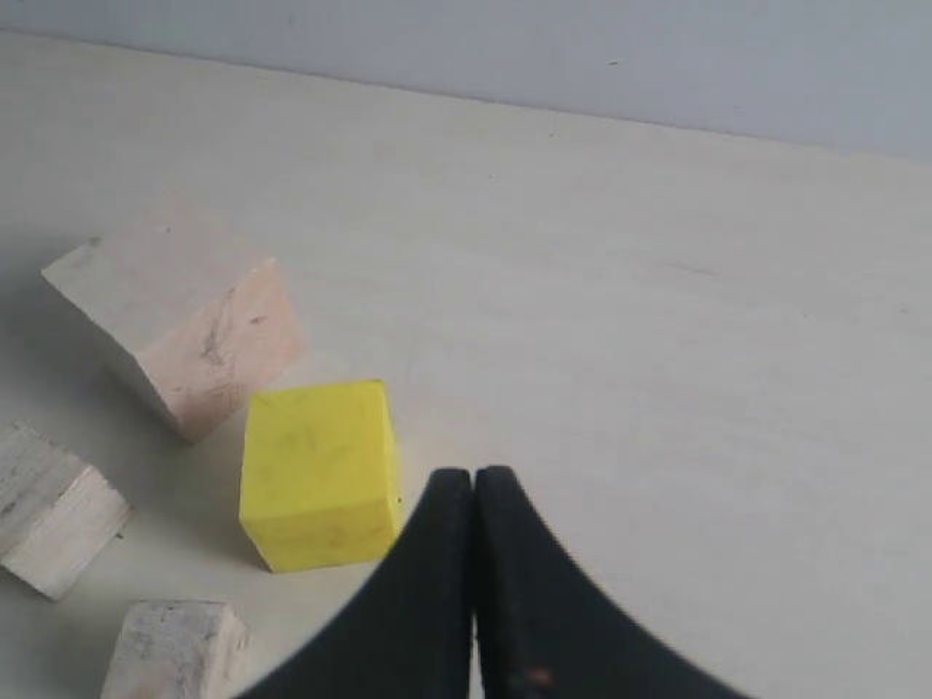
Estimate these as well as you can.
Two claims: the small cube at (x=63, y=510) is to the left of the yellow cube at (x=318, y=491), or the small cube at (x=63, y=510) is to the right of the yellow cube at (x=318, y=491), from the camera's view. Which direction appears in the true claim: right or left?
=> Left
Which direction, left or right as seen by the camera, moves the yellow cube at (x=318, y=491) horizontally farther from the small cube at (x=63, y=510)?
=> Right
